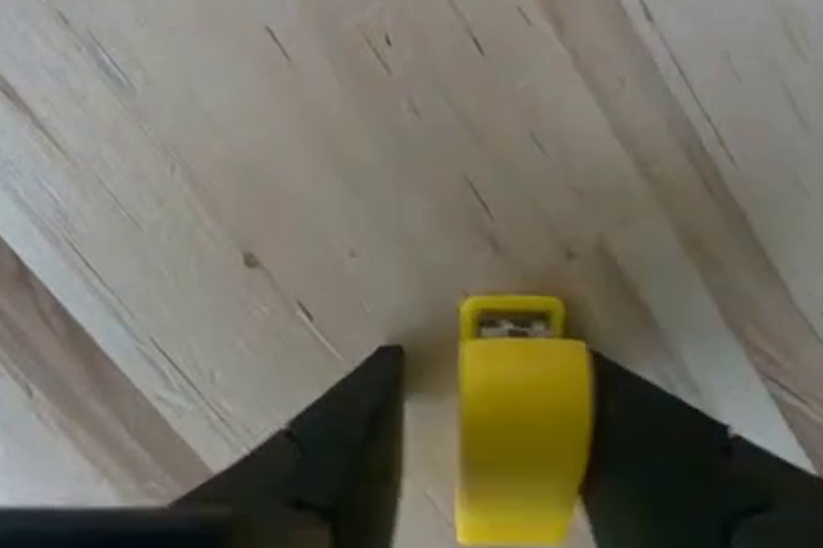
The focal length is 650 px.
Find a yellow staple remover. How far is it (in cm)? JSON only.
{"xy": [524, 422], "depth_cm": 8.6}
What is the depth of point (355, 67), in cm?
8.9
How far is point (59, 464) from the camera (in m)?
0.108
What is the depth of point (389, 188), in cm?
9.4
